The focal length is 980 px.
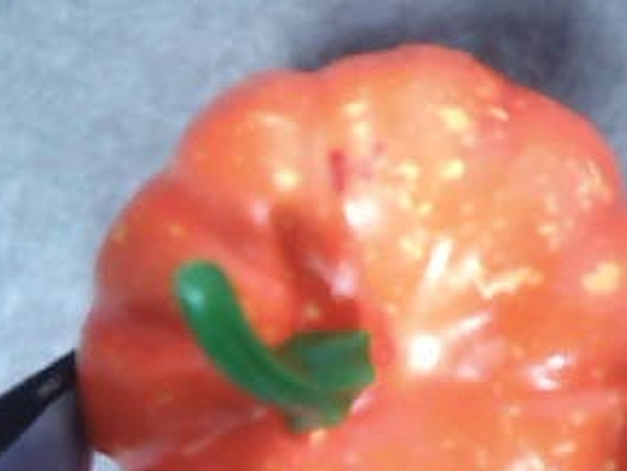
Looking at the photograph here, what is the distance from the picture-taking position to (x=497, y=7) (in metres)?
0.163

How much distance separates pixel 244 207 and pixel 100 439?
34 millimetres

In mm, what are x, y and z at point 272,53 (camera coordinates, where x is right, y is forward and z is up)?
(-7, 167, 31)

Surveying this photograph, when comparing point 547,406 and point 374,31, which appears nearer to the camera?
point 547,406

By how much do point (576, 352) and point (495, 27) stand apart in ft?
0.226

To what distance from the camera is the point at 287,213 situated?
117mm

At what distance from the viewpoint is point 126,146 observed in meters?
0.171

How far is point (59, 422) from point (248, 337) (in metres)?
0.037

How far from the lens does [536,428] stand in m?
0.116

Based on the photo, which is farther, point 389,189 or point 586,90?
point 586,90

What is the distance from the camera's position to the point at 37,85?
0.171 meters

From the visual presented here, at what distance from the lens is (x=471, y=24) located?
0.537 feet

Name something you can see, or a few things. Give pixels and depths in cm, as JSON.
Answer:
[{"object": "pumpkin", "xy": [385, 344], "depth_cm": 11.5}]

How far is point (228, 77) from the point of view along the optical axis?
0.552 ft

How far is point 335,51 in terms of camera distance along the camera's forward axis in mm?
166

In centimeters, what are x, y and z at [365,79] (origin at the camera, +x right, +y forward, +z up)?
(0.6, 12.1, 1.9)
